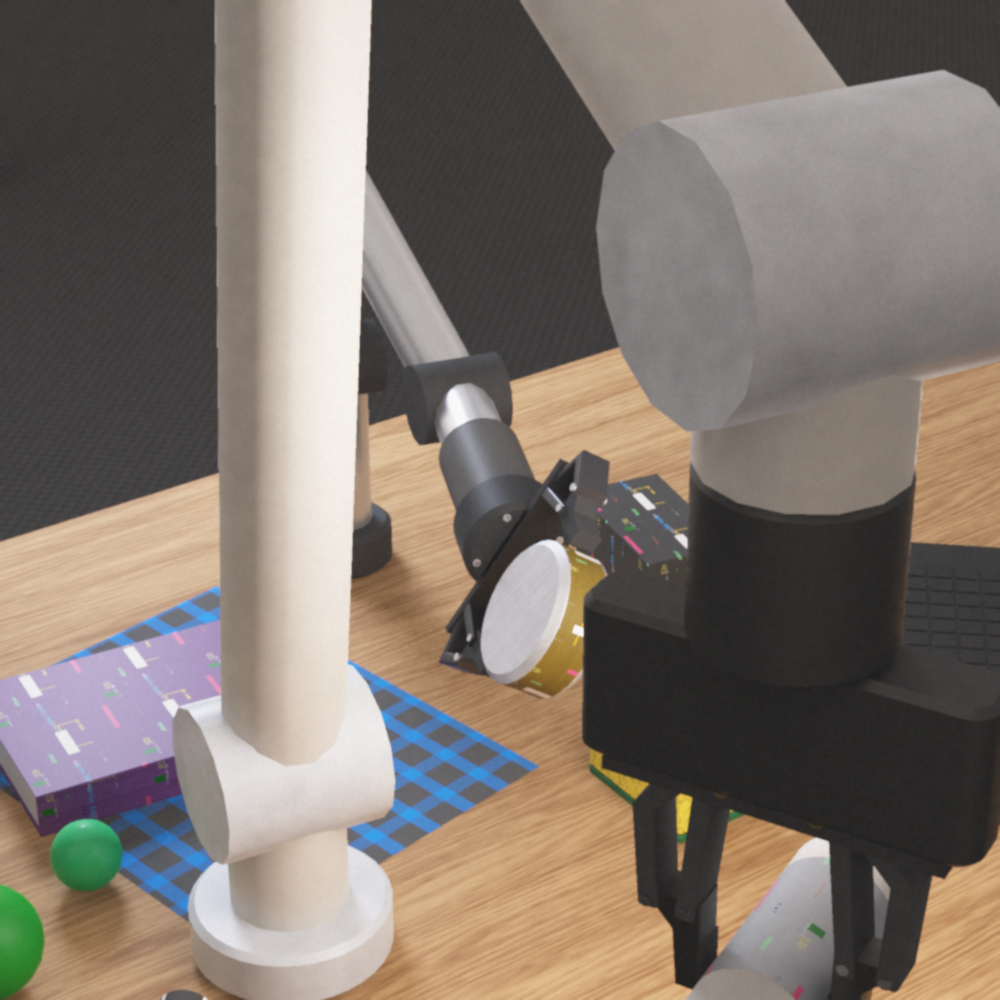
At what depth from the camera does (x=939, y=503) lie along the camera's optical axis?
180.8 cm

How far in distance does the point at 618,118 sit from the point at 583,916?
76.4 centimetres

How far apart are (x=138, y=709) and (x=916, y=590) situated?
0.57 metres

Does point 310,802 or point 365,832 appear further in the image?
point 365,832

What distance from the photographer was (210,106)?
190.41 inches

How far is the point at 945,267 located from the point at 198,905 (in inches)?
31.43

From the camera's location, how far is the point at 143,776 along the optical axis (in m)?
1.45

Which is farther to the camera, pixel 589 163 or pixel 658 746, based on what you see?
pixel 589 163

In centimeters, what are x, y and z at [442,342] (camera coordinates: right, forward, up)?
(-3.8, 150.9, 10.3)

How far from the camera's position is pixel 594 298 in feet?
12.98

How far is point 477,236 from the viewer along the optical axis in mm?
4204

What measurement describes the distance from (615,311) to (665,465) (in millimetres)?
1178

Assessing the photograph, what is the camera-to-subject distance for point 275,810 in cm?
124.0

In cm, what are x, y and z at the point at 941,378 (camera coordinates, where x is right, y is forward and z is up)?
(38.4, 200.5, 10.6)

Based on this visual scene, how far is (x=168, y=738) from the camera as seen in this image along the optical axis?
147.6 cm

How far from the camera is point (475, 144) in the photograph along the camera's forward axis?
4629 millimetres

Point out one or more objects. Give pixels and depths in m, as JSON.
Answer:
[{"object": "ball", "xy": [86, 855], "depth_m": 1.363}]
